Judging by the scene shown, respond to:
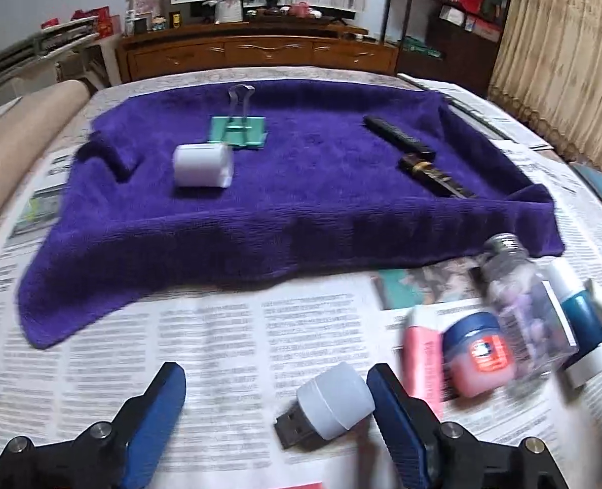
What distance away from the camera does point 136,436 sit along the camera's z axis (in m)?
0.058

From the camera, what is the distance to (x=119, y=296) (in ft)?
0.437

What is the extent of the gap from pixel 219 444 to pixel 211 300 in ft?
0.222

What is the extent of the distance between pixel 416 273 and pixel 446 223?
0.033 metres

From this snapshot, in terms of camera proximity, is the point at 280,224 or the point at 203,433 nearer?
the point at 203,433

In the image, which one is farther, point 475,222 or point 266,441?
point 475,222

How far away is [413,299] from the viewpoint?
0.508ft

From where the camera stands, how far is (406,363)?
0.124m

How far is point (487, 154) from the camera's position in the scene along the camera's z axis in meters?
0.250

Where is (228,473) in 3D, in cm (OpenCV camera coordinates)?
(-2.5, 8.3, 9.0)

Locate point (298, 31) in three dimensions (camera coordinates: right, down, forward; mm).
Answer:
(16, -1410, 1700)

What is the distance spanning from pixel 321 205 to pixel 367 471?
11.4 cm

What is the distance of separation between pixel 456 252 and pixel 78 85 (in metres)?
0.532

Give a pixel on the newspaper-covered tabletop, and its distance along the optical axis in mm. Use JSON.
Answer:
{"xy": [205, 335], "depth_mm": 130}

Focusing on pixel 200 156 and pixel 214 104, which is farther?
pixel 214 104

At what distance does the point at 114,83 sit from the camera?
4.971 ft

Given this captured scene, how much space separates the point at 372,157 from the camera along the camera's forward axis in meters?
0.247

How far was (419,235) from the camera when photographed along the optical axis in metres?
0.158

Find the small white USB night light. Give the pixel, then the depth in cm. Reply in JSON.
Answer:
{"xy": [326, 409], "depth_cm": 8.8}
